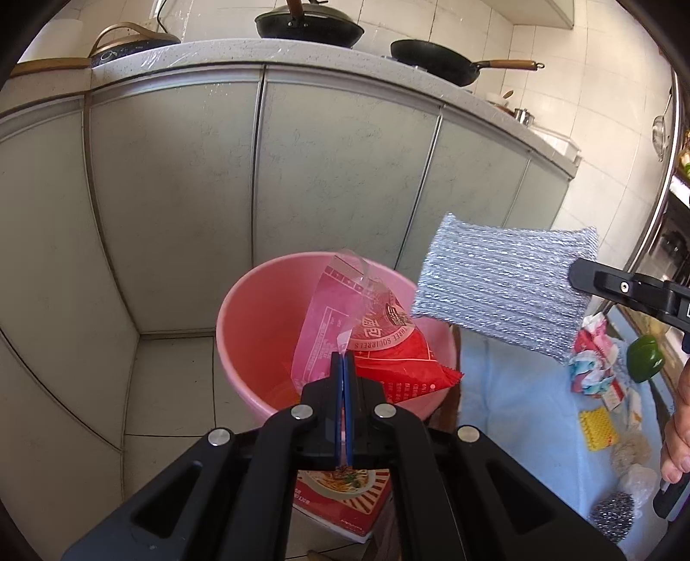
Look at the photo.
Prompt: Distance, the red snack wrapper at pixel (x=378, y=341) to the pink bucket at pixel (x=254, y=328)?
A) 9.0 cm
B) 18.0 cm
Response: B

Prompt: Can you tell how far the pink bucket at pixel (x=254, y=328) is from the camera?
A) 16.1 cm
B) 49.1 cm
C) 28.1 cm
D) 9.2 cm
Response: C

Prompt: Between the red noodle box at pixel (x=345, y=496) and the spot at (x=467, y=168), how far is it?
A) 76.9 cm
B) 47.1 cm
Response: A

Prompt: 20 cm: is the red noodle box at pixel (x=345, y=496) farther than that from the camera?
A) Yes
B) No
Response: A

Prompt: Length of the straight line joining the spot at (x=405, y=168) and the spot at (x=282, y=252)?
A) 9.8 cm
B) 67.4 cm
C) 35.5 cm
D) 18.7 cm
Response: C

Prompt: closest to cam between the spot at (x=133, y=188) and the red snack wrapper at pixel (x=378, y=341)?
A) the spot at (x=133, y=188)
B) the red snack wrapper at pixel (x=378, y=341)
Response: B

Prompt: Which is at a greater distance from the camera, the spot at (x=467, y=168) or the spot at (x=399, y=329)?
A) the spot at (x=399, y=329)
B) the spot at (x=467, y=168)
Response: B

